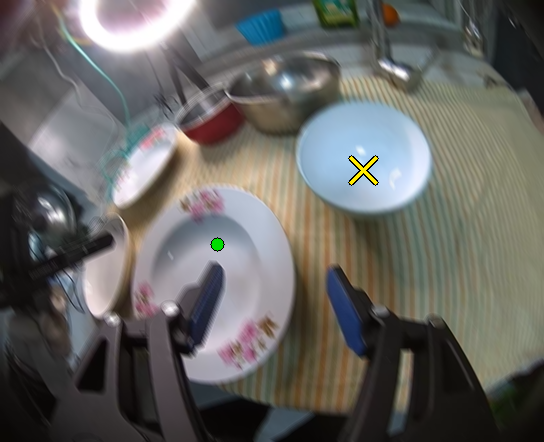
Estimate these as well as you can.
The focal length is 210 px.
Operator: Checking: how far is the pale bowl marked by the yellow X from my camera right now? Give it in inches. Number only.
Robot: 6.8
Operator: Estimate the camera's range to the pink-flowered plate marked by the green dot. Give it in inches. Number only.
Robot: 8.5
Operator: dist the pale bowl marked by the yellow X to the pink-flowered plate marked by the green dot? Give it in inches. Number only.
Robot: 6.4
